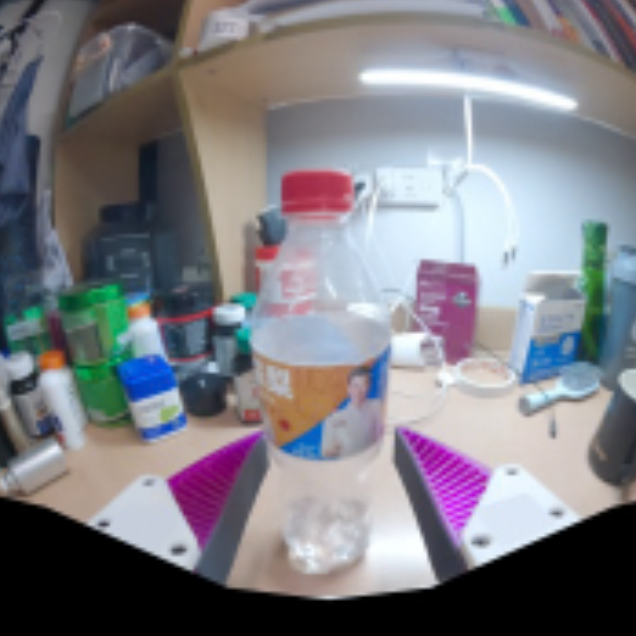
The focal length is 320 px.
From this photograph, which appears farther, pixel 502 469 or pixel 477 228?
pixel 477 228

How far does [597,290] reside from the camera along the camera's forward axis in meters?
0.361

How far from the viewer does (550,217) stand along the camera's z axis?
0.531m

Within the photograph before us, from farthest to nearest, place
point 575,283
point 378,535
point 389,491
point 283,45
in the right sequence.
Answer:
point 575,283
point 283,45
point 389,491
point 378,535

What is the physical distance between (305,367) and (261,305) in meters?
0.032

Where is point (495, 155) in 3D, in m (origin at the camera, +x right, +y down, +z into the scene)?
(0.371, -0.342, 0.532)

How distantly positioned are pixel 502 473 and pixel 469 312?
1.353 feet

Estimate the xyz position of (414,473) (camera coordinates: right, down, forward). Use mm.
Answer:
(37, 61, 110)

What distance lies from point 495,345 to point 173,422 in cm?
54.0

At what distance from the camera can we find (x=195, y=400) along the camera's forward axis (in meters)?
0.363

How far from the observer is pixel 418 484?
4.09 inches

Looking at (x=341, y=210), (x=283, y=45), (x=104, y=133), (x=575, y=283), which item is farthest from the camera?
(x=104, y=133)

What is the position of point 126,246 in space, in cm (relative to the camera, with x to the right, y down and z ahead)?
(-34.4, -12.4, 48.6)

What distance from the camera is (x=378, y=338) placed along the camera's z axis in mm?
123

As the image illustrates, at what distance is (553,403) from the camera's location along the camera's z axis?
341 millimetres

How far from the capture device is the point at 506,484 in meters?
0.079

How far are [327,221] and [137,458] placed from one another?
32.7cm

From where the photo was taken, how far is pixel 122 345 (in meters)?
0.337

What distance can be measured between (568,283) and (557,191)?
0.292 meters

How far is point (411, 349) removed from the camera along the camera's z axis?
475 millimetres

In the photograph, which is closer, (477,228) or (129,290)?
(129,290)

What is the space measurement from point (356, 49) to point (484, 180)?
1.321 feet
